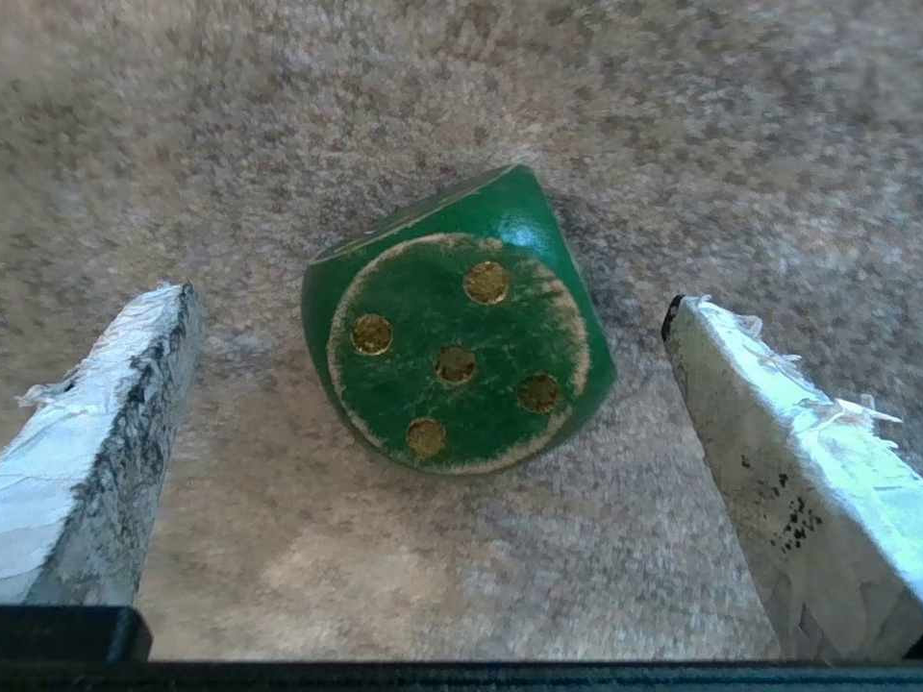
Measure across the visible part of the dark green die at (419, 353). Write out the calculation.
True span ≈ 5.0 cm
Edges: (328, 393), (582, 282)
Span in the image = √((582 - 328)² + (393 - 282)²) = 277 px
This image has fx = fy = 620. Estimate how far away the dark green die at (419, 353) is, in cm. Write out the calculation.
Depth = focal length · true span / span in the image = 620 · 5.0 / 277 = 11.2 cm
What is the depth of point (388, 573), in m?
0.194
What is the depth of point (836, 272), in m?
0.145
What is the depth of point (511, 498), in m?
0.179
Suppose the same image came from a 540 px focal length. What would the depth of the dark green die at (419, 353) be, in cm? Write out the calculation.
Depth = focal length · true span / span in the image = 540 · 5.0 / 277 = 9.7 cm
